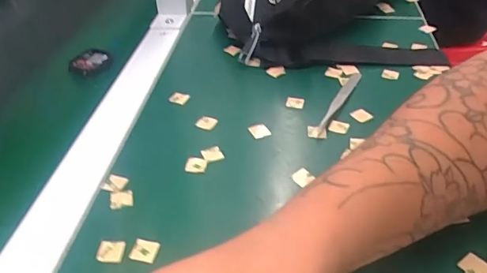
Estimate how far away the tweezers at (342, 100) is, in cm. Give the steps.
Edges: (358, 72), (317, 131)
Actual size across the view ≈ 6.7 cm
Apparent size = sqrt((358 - 317)^2 + (131 - 72)^2) = 72 px
Focal length ≈ 440 px
Distance from the camera = focal length * actual size / apparent size = 440 * 6.7 / 72 = 40.9 cm
